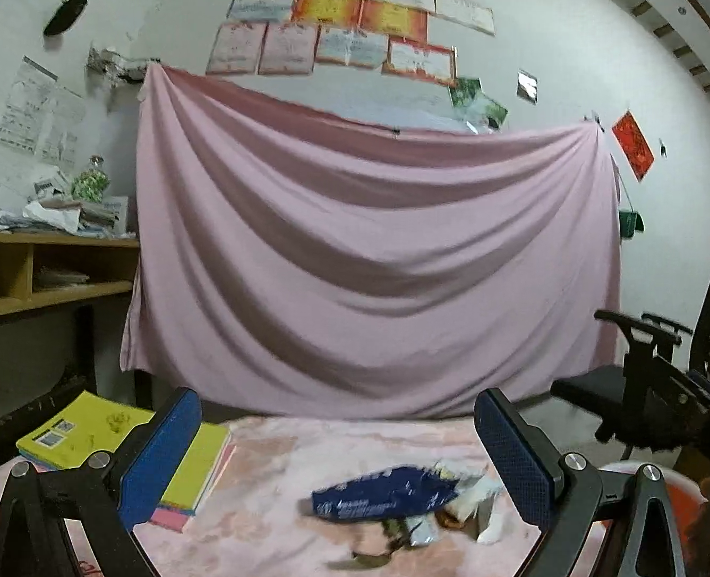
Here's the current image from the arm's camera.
1. How far into the scene is the blue wrapper at pixel (383, 494), counting from the camera?
21.4 cm.
2. How far is pixel (283, 387) from where the picture was taken?
95.9 cm.
3. Given 130 cm, is pixel (290, 278) nearer the camera than that?
Yes.
